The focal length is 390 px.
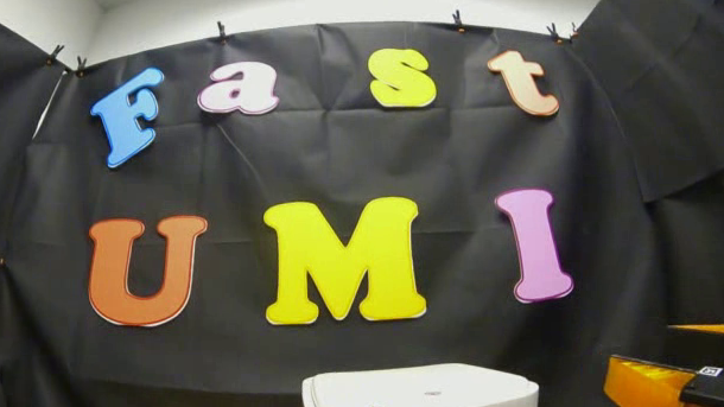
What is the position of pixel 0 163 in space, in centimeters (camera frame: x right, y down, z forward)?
(-91.8, -17.6, 65.6)

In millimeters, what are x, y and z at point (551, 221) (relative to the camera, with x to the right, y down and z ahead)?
(466, 30, 848)

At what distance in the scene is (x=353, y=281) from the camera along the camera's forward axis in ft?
2.516

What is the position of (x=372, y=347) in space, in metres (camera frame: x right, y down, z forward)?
(0.030, 0.324, 0.716)

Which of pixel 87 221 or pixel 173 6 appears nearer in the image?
pixel 87 221

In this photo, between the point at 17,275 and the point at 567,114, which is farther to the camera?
the point at 567,114

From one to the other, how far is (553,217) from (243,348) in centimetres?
78.6

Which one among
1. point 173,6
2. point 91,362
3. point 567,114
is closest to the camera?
point 91,362

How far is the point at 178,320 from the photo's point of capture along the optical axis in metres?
0.681

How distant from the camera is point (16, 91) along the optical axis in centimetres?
72.4

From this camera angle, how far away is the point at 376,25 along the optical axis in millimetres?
1074

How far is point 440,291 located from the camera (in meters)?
0.782

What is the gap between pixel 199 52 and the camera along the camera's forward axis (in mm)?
1021

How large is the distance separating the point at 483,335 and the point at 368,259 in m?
0.319

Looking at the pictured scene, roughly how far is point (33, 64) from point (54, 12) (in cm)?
70.8

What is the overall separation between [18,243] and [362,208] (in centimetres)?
86.0

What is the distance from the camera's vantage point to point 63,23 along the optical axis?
1177 mm

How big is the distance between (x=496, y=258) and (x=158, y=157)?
2.806 ft

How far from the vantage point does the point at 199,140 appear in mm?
880

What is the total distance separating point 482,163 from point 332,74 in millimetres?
469

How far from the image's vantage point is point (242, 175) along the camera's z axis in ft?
2.768

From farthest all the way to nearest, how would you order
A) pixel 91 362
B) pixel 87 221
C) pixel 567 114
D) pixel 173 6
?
pixel 173 6 > pixel 567 114 > pixel 87 221 > pixel 91 362
